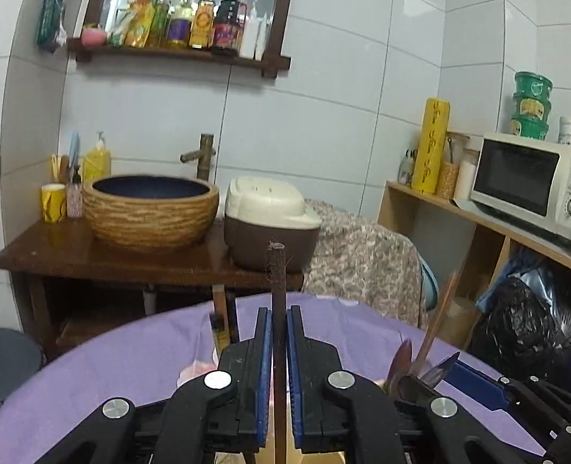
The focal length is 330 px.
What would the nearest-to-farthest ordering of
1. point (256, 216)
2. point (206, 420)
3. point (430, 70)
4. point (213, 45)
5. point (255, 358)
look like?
point (206, 420) → point (255, 358) → point (256, 216) → point (213, 45) → point (430, 70)

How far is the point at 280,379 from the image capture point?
116 millimetres

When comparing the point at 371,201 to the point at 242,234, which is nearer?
the point at 242,234

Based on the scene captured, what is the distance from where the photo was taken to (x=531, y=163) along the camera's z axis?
2.451 feet

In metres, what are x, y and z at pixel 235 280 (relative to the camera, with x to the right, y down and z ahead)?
(-0.114, 0.110, 0.743)

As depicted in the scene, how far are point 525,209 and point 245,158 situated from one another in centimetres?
93.6

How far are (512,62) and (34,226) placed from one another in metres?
1.721

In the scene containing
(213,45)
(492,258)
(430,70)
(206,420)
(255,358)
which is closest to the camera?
(206,420)

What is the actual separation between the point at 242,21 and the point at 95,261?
0.832 meters

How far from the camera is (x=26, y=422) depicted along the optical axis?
238mm

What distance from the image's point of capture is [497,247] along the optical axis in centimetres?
97.2

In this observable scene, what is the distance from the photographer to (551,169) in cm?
67.4

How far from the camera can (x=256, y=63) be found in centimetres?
97.0

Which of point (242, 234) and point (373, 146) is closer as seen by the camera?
point (242, 234)

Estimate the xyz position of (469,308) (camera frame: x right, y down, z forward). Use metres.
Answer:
(0.647, 0.268, 1.009)

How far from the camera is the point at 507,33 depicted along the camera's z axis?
85.5 centimetres

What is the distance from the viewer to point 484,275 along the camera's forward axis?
1.027 metres

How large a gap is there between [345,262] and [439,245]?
24.82 inches

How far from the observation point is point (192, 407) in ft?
0.221

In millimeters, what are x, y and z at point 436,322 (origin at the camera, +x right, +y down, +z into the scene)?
(119, 71, 234)

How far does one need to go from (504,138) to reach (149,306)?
1244mm

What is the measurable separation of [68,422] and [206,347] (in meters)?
0.236
